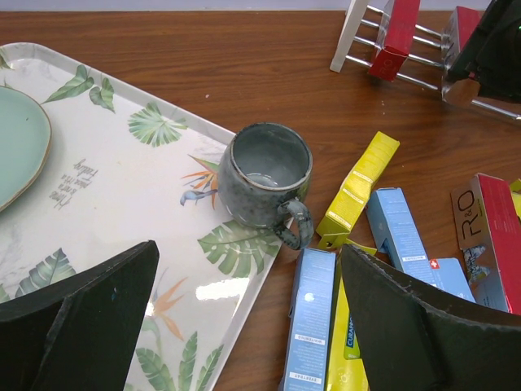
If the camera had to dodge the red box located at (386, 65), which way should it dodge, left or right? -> left
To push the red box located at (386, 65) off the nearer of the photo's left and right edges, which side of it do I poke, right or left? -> left
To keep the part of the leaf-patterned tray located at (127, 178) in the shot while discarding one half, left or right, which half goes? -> right
